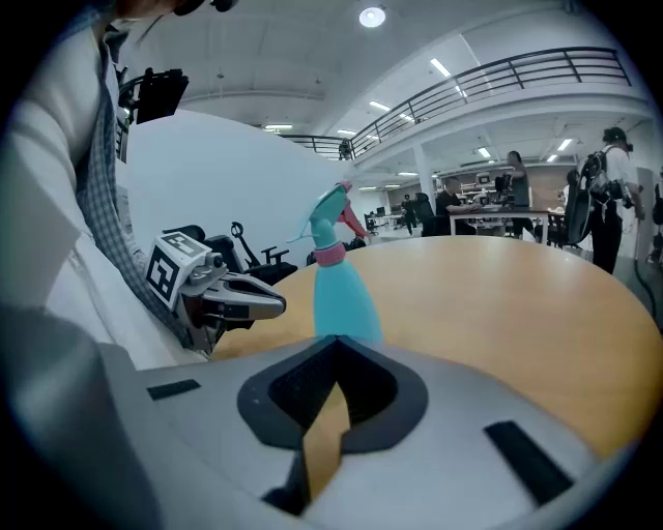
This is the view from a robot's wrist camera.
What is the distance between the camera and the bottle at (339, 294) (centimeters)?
Approximately 13.0 centimeters

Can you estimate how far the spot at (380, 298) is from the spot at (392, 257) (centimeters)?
Approximately 28.3 centimeters

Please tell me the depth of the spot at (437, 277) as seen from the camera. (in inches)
Approximately 12.2 inches

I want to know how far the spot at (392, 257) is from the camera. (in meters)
Approximately 0.536 meters

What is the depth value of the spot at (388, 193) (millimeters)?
Approximately 5640 millimeters

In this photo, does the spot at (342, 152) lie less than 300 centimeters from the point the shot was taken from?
Nope

